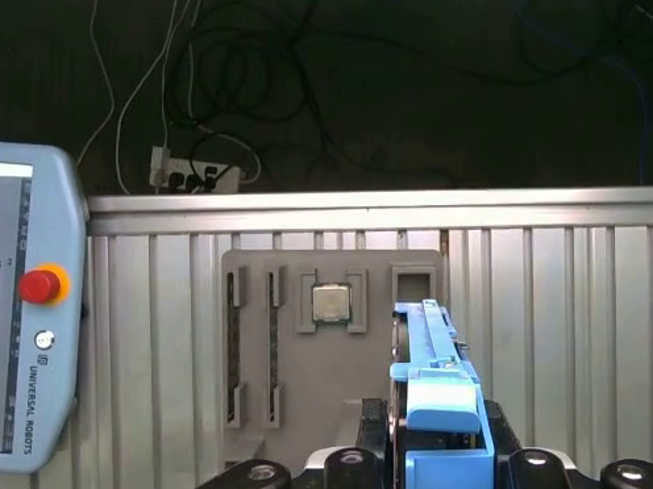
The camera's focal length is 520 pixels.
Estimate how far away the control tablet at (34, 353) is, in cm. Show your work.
Real size ≈ 29.2 cm
Opposite edges: (34, 145), (34, 471)
Size in pixels = 471 − 145 = 326 px
Distance = focal length × real size / size in pixels = 520 × 29.2 / 326 = 46.6 cm
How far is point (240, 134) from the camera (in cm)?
131.8
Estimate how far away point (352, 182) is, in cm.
131.9
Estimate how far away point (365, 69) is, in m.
1.315
